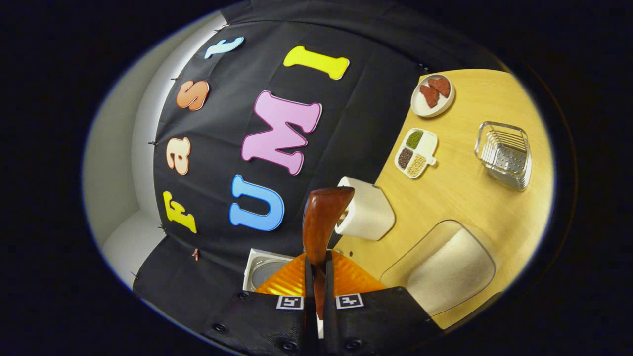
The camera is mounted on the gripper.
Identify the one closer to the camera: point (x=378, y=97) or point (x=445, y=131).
point (x=445, y=131)
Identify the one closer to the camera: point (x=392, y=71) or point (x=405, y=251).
point (x=405, y=251)
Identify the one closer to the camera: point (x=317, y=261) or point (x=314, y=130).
point (x=317, y=261)
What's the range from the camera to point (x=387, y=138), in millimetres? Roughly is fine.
627 mm
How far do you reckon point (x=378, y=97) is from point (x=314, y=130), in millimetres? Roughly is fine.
335 mm
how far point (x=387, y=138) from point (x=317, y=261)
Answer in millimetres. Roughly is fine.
672 mm
